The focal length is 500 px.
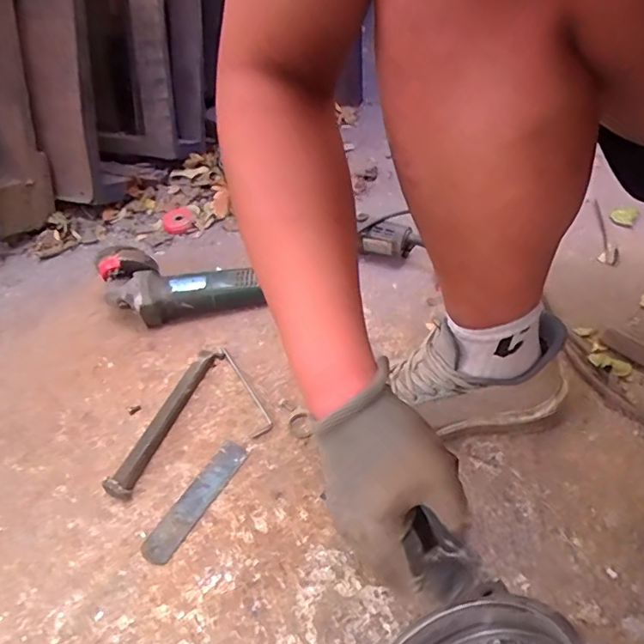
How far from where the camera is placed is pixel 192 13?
1087 millimetres

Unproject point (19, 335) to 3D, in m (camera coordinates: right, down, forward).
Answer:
(-0.502, 0.022, 0.833)

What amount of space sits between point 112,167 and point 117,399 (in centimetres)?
74.0

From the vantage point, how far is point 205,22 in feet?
3.73

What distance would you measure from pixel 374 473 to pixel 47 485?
502 millimetres

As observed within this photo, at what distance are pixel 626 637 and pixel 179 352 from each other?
640mm

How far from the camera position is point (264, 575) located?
0.52 metres

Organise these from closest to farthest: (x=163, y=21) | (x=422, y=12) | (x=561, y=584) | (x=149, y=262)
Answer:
(x=422, y=12) < (x=561, y=584) < (x=149, y=262) < (x=163, y=21)

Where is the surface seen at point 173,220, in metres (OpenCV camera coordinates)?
(-0.317, -0.217, 1.073)

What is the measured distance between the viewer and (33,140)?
108.4cm

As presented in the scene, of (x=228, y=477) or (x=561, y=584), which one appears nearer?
(x=561, y=584)

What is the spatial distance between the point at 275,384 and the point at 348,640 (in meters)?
0.33

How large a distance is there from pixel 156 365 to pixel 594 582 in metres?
0.62

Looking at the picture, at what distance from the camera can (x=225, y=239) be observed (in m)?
1.01

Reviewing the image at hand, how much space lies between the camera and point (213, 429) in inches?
25.98

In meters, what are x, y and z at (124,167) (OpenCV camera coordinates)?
(-0.488, -0.382, 1.244)

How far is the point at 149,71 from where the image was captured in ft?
3.55

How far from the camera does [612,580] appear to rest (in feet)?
1.62

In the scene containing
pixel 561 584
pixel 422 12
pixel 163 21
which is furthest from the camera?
pixel 163 21

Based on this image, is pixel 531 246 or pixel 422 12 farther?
pixel 531 246

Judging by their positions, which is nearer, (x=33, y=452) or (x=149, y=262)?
(x=33, y=452)

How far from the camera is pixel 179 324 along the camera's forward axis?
0.82 metres

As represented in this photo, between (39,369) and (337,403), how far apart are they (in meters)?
0.63
